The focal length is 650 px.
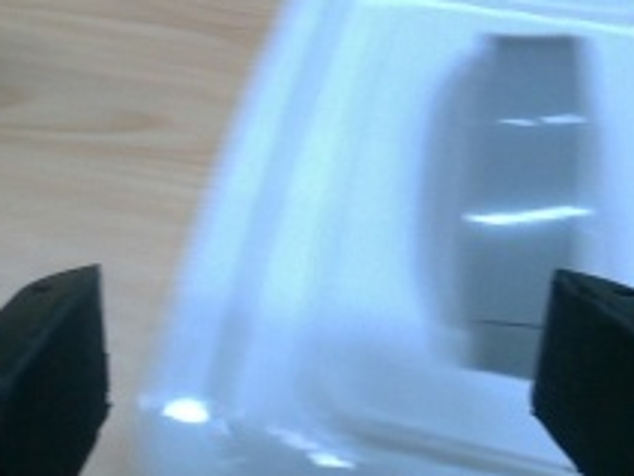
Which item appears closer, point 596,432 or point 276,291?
point 596,432

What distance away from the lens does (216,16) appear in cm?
25.5

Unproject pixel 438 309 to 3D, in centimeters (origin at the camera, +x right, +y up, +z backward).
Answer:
(3.2, -2.0, -17.8)

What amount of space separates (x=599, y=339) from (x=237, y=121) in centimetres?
15.4

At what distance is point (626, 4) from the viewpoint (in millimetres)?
275

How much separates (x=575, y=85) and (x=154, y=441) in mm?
139

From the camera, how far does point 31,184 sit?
0.20 meters

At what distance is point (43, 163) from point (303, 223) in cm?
8.5

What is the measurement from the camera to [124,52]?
238mm

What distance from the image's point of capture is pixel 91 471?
14.3 centimetres

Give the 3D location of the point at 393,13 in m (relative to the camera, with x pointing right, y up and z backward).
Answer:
(0.029, 0.087, -0.262)

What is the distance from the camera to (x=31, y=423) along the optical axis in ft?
0.23

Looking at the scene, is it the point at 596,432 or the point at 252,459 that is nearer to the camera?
the point at 596,432

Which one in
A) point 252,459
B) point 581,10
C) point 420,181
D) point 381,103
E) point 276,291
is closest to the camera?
point 252,459

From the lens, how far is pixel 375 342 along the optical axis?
17.0cm

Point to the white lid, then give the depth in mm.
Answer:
(348, 220), 195 mm

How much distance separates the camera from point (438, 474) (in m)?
0.15
